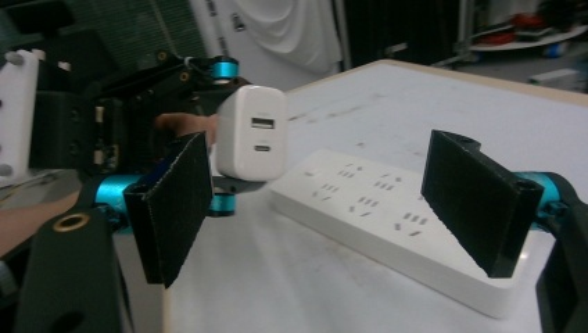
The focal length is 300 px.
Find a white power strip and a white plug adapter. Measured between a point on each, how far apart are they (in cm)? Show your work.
White power strip: at (350, 196), depth ~ 26.7 cm
White plug adapter: at (251, 136), depth ~ 14.5 cm
Offset across the image ~ 8.1 cm
Depth offset = 26.7 - 14.5 = 12.2 cm
Distance = sqrt(offset across the image**2 + depth offset**2) = sqrt(8.1**2 + 12.2**2) = 14.6 cm
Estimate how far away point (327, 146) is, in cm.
41.6
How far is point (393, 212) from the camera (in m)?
0.237
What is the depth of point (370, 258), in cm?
24.0
